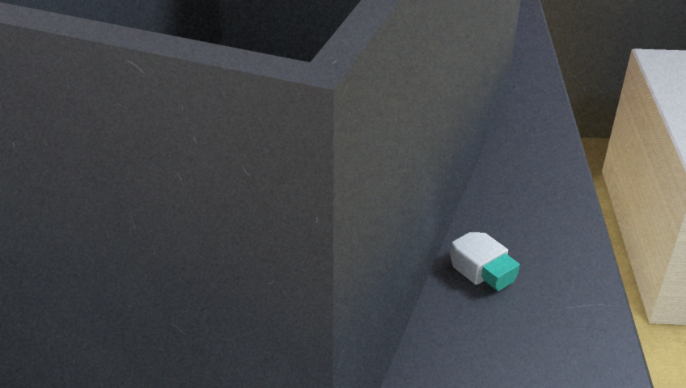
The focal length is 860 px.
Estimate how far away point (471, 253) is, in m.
0.392
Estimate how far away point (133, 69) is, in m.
0.219
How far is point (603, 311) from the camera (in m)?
0.381
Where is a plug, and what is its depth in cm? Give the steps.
Pixel: (484, 260)
Edges: (455, 240), (512, 282)
Size in pixels = sqrt((512 - 455)**2 + (282 - 240)**2) = 71 px
Actual size ~ 3.2 cm
Distance = focal length * actual size / size in pixels = 860 * 3.2 / 71 = 38.8 cm
